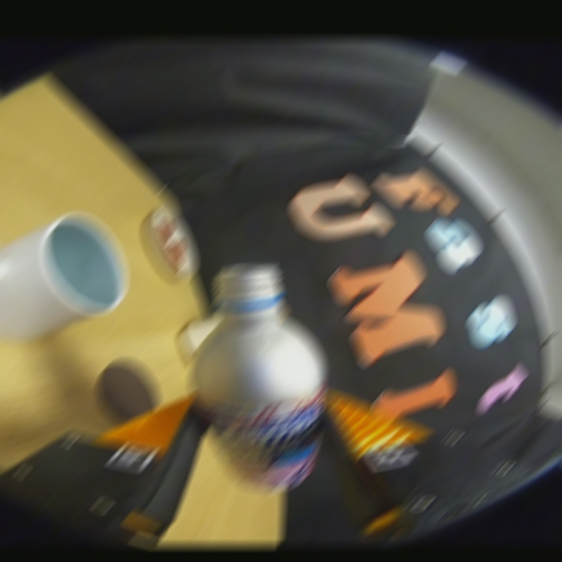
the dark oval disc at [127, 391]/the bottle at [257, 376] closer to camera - the bottle
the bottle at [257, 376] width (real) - 5.9 cm
